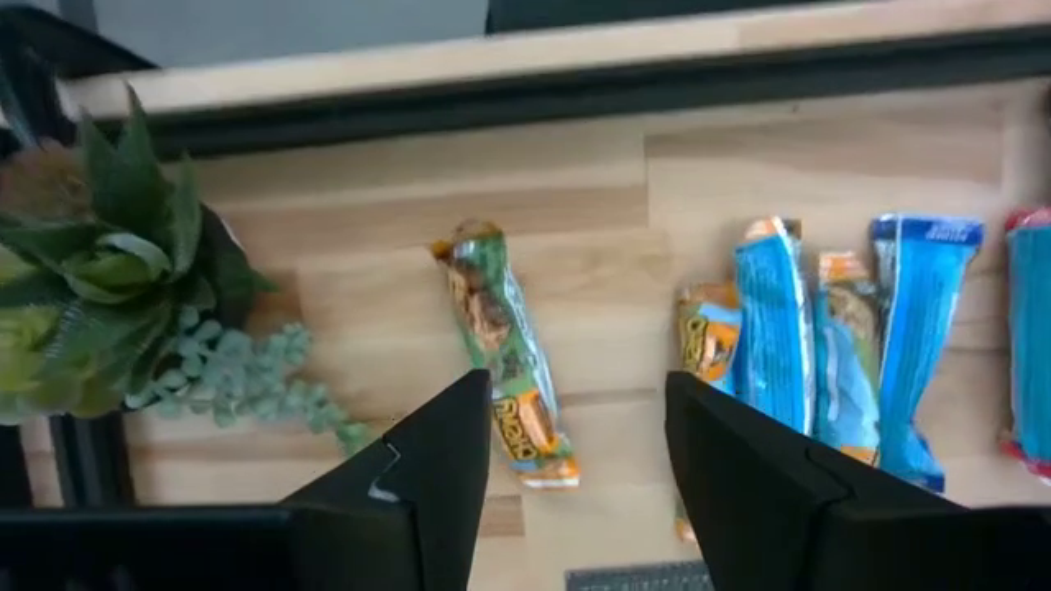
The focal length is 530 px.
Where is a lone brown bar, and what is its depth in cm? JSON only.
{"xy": [506, 357], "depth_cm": 24.4}
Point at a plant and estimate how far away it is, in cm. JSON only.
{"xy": [115, 281], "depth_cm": 17.8}
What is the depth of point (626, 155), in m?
0.254
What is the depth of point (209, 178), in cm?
25.8
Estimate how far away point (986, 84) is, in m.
0.248
